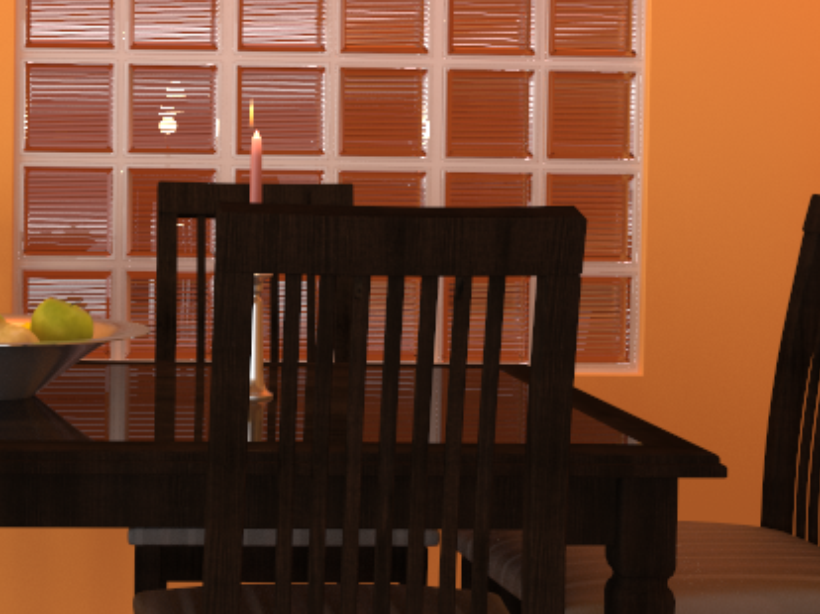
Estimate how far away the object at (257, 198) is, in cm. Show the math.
Edge pixels: (261, 135), (261, 405)
Actual size ≈ 29.2 cm
Size in the image = 405 − 135 = 270 px
Focal length ≈ 1760 px
Depth = focal length × actual size / size in the image = 1760 × 29.2 / 270 = 190.3 cm
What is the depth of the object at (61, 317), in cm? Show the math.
Edge pixels: (30, 322), (93, 322)
Actual size ≈ 6.8 cm
Size in the image = 93 − 30 = 63 px
Depth = focal length × actual size / size in the image = 1760 × 6.8 / 63 = 190.0 cm
